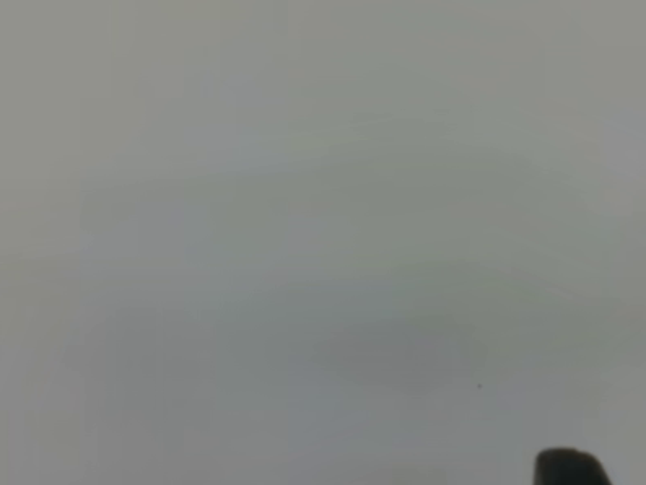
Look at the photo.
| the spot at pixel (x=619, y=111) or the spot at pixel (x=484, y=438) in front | spot at pixel (x=484, y=438) |
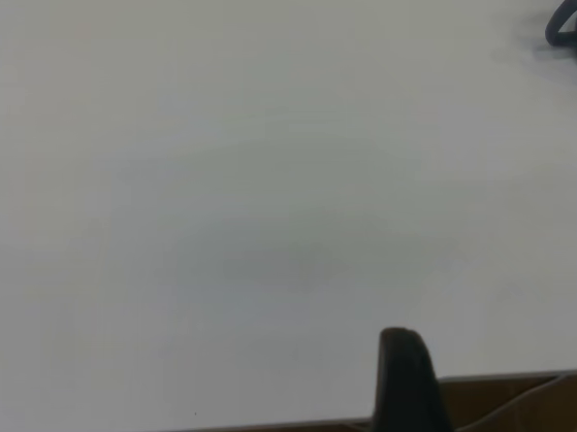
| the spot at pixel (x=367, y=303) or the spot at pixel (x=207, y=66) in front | spot at pixel (x=367, y=303) |
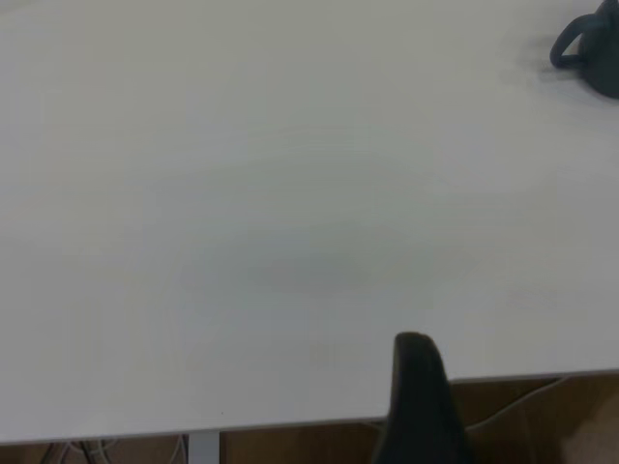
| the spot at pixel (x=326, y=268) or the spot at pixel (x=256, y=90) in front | spot at pixel (x=326, y=268) |
